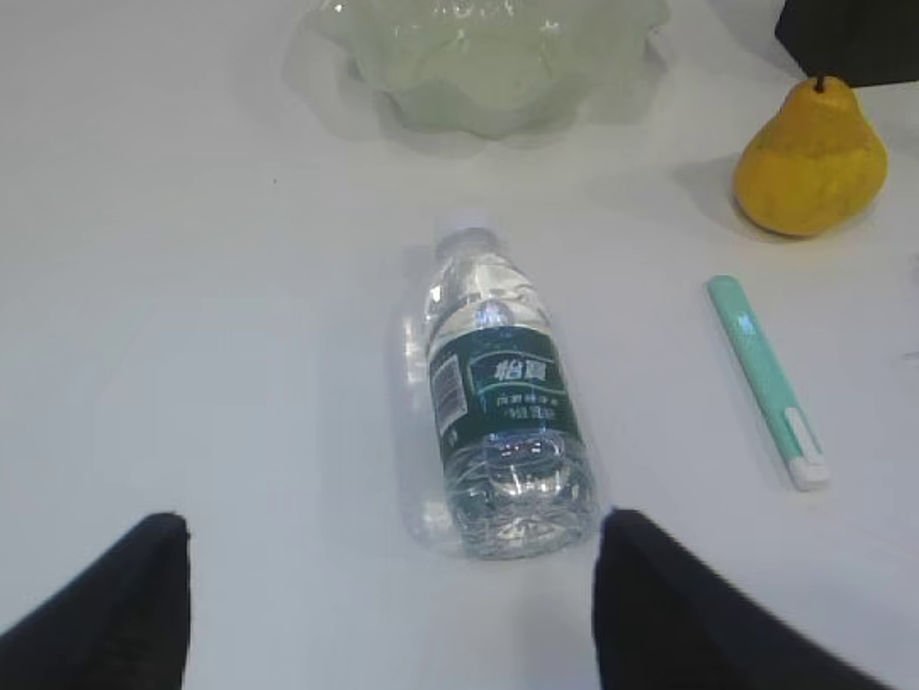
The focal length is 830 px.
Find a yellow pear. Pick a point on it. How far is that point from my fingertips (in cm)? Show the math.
Where the fingertips would meet: at (391, 571), depth ≈ 12.0 cm
Yellow pear: at (811, 170), depth ≈ 43.0 cm
Forward = object depth − fingertip depth = 43.0 − 12.0 = 31.0 cm
Right of the fingertips ≈ 21.9 cm
Down from the fingertips ≈ -12.4 cm
Total distance = √(forward² + right² + down²) = √(31.0² + 21.9² + (-12.4)²) = 39.9 cm
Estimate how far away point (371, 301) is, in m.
0.449
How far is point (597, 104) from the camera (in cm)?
55.1
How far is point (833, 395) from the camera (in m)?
0.405
